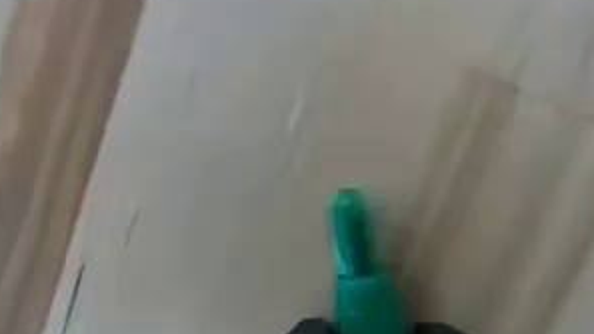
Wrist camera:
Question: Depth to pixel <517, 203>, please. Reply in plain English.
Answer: I'd say 3.9 in.

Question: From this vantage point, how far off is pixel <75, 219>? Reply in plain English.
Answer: About 4.1 in from the camera.

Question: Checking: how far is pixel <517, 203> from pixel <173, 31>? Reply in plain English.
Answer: It's about 2.3 in.

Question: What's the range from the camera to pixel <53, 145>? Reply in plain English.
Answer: That's 4.0 in.

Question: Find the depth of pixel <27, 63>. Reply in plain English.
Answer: I'd estimate 3.9 in.

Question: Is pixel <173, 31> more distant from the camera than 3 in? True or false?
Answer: True

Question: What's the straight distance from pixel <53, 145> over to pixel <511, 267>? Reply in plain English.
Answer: It's about 2.9 in.

